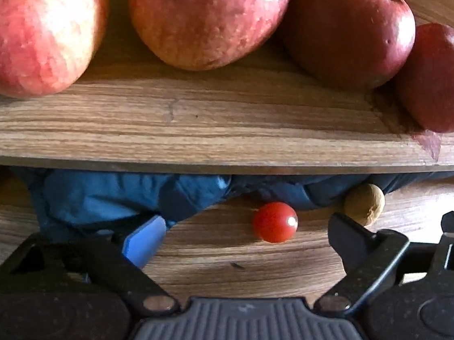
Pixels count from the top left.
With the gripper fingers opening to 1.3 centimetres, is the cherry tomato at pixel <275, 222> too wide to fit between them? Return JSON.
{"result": true}
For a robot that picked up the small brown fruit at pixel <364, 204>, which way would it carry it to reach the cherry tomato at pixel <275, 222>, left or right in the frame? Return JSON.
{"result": "left"}
